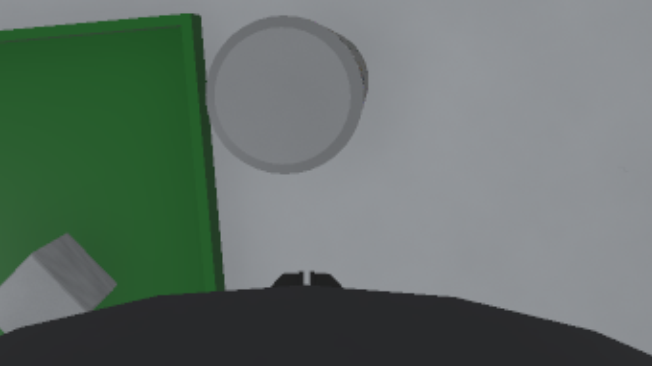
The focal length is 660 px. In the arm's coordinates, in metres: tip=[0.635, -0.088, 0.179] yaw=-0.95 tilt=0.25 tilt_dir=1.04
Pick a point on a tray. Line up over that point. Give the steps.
Tray: pixel (22, 171)
Where the gripper would land: (355, 124)
Error right in the picture ≈ -0.185 m
Error up in the picture ≈ -0.028 m
Picture right, in the arm's axes = (cos(yaw), sin(yaw)) = (cos(-0.95), sin(-0.95)) = (0.582, -0.813)
Picture up, in the arm's axes = (-sin(yaw), cos(yaw)) = (0.813, 0.582)
Move = error right * picture right + error up * picture up = -0.185 * (0.582, -0.813) + (-0.028) * (0.813, 0.582) = (-0.130, 0.134) m
New position = tip + move = (0.635, -0.088) + (-0.130, 0.134) = (0.505, 0.046) m
Length of the move = sqrt((-0.130)^2 + 0.134^2) = 0.187 m
Lined up already (within 0.02 m)? 0.187 >= 0.02, so no
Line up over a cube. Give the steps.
Cube: pixel (50, 286)
Where the gripper would land: (355, 124)
Error right in the picture ≈ -0.149 m
Error up in the picture ≈ -0.078 m
Picture right, in the arm's axes = (cos(yaw), sin(yaw)) = (cos(-0.95), sin(-0.95)) = (0.582, -0.813)
Picture up, in the arm's axes = (-sin(yaw), cos(yaw)) = (0.813, 0.582)
Move = error right * picture right + error up * picture up = -0.149 * (0.582, -0.813) + (-0.078) * (0.813, 0.582) = (-0.150, 0.076) m
New position = tip + move = (0.635, -0.088) + (-0.150, 0.076) = (0.485, -0.012) m
Length of the move = sqrt((-0.150)^2 + 0.076^2) = 0.168 m
Lined up already (within 0.02 m)? 0.168 >= 0.02, so no
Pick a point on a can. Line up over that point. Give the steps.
Can: pixel (286, 94)
Where the gripper would land: (355, 124)
Error right in the picture ≈ -0.019 m
Error up in the picture ≈ 0.023 m
Picture right, in the arm's axes = (cos(yaw), sin(yaw)) = (cos(-0.95), sin(-0.95)) = (0.582, -0.813)
Picture up, in the arm's axes = (-sin(yaw), cos(yaw)) = (0.813, 0.582)
Move = error right * picture right + error up * picture up = -0.019 * (0.582, -0.813) + 0.023 * (0.813, 0.582) = (0.008, 0.029) m
New position = tip + move = (0.635, -0.088) + (0.008, 0.029) = (0.643, -0.059) m
Length of the move = sqrt(0.008^2 + 0.029^2) = 0.030 m
Lined up already (within 0.02 m)? 0.030 >= 0.02, so no
